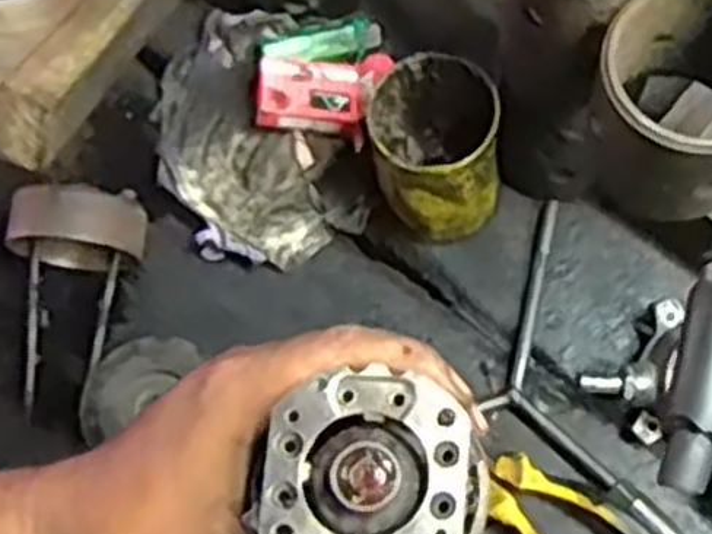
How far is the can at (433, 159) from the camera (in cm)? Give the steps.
Edge pixels: (433, 52), (433, 242)
Real span ≈ 11.9 cm
Apparent span = 242 - 52 = 190 px
Focal length ≈ 1100 px
Depth = focal length * real span / apparent span = 1100 * 11.9 / 190 = 68.9 cm
